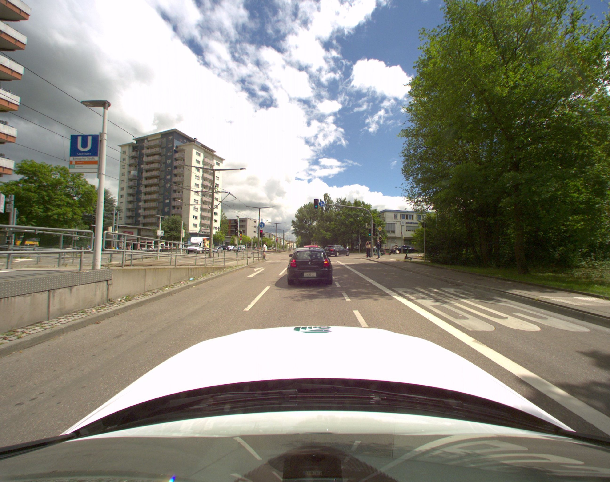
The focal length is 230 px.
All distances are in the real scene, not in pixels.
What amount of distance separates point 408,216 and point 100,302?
61.7 meters

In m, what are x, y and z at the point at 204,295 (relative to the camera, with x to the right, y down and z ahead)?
(-3.14, 1.66, 6.86)

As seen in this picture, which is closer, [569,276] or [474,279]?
[474,279]

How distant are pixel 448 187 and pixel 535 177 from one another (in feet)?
8.92

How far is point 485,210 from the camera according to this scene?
14426 mm

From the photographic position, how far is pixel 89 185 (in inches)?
1189

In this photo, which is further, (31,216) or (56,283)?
(31,216)

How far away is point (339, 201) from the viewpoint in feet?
219

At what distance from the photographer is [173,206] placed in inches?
3075

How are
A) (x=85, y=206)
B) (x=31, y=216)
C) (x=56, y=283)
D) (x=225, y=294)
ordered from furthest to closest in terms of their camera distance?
(x=85, y=206) > (x=31, y=216) > (x=225, y=294) > (x=56, y=283)

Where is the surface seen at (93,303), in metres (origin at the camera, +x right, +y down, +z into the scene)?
(-4.81, 1.39, 5.09)

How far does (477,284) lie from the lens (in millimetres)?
7854

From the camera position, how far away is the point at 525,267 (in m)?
12.7

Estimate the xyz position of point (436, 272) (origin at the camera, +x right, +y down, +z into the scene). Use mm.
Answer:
(6140, 1570, 10983)

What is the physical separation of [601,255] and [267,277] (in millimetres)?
15726

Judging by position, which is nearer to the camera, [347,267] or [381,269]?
[381,269]

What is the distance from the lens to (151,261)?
19.9 m

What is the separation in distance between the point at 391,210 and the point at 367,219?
34.0 ft

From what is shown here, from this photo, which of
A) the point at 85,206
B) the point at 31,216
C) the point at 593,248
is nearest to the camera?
the point at 593,248

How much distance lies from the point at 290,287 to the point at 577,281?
33.2 ft

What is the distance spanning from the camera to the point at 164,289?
712 cm

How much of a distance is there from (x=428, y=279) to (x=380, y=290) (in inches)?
130

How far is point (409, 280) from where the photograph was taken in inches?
369
